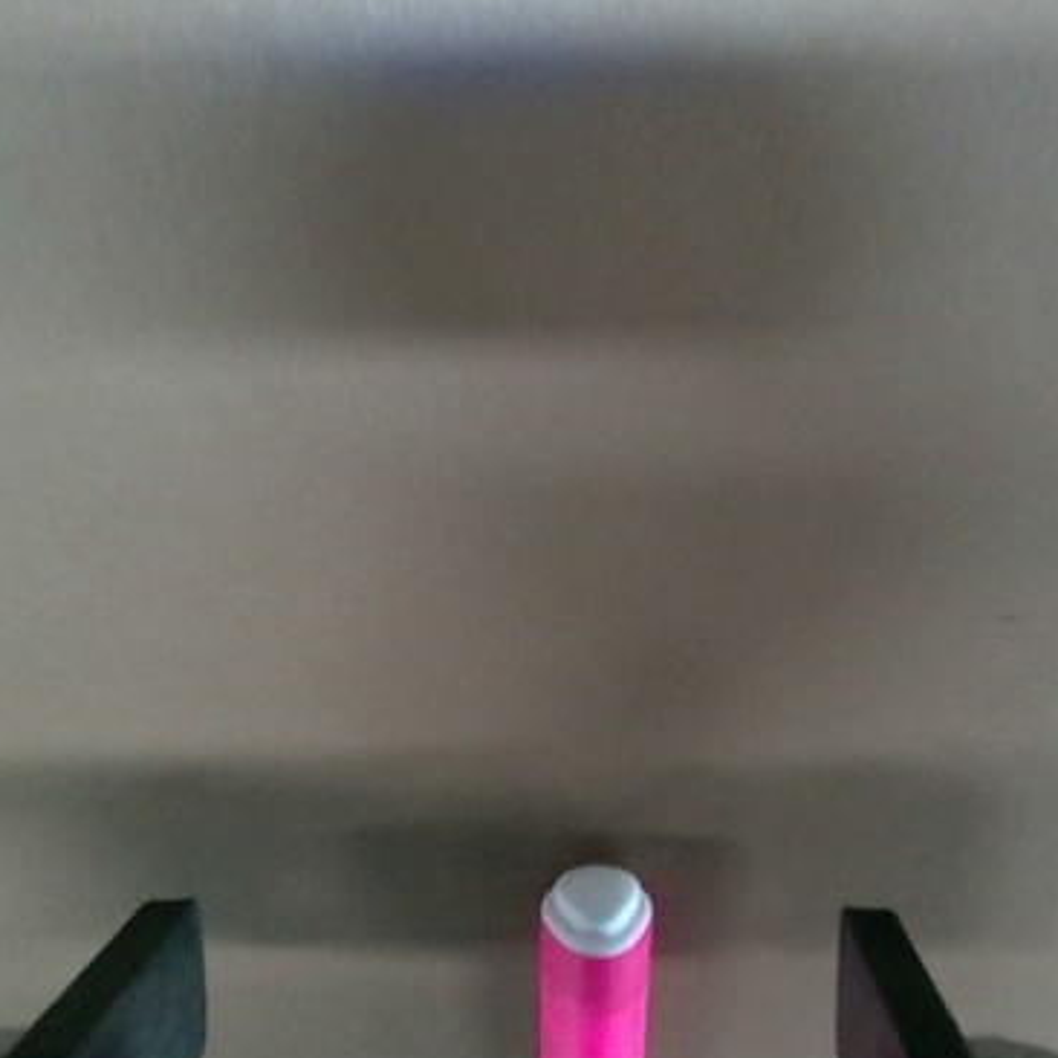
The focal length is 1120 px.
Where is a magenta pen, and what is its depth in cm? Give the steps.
Position in the image: (594, 912)
Endpoints: (542, 1040), (646, 1040)
Apparent size = 646 − 542 = 104 px
Actual size ≈ 1.5 cm
Distance from the camera = focal length × actual size ÷ apparent size = 1120 × 1.5 ÷ 104 = 16.2 cm
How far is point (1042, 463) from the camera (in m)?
0.139
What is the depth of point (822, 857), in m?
0.162
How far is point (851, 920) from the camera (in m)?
0.143
